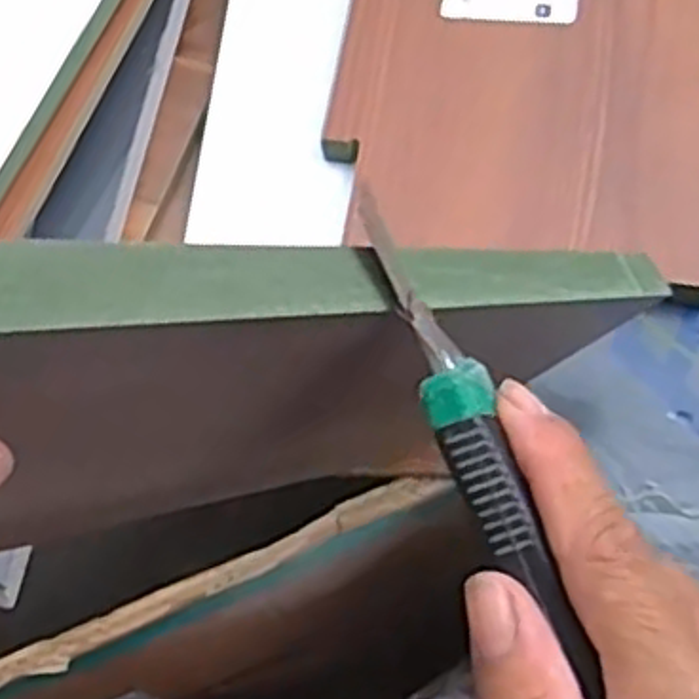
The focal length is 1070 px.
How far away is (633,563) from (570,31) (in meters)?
0.327

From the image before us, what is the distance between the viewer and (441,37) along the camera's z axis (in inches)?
19.16

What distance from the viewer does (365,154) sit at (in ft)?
1.509

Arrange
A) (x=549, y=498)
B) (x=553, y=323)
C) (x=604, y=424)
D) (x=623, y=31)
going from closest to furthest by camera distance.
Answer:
(x=549, y=498)
(x=553, y=323)
(x=604, y=424)
(x=623, y=31)

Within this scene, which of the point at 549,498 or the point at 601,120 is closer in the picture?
the point at 549,498

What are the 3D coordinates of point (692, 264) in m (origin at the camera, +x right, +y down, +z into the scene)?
(0.135, -0.034, 0.432)

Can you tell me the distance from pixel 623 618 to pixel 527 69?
320 mm

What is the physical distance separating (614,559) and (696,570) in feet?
0.675

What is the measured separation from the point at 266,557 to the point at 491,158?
0.191 metres

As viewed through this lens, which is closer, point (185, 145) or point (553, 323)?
point (553, 323)

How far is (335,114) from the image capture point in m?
0.470

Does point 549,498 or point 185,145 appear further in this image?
point 185,145

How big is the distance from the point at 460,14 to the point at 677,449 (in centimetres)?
21.8

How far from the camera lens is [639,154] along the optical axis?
45.3 centimetres

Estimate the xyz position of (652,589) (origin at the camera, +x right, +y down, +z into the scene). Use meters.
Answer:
(0.059, 0.047, 0.214)

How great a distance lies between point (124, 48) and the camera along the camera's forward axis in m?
0.485

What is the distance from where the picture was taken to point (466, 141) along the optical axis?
1.514 ft

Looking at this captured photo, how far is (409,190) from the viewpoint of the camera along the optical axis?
448 millimetres

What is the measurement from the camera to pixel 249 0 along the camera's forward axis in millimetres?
521

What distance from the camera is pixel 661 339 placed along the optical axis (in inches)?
17.15

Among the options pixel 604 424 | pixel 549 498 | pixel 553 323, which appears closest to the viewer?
pixel 549 498

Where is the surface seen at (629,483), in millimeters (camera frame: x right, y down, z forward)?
(107, 51, 418)

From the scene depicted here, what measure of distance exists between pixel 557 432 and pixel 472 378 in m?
0.021
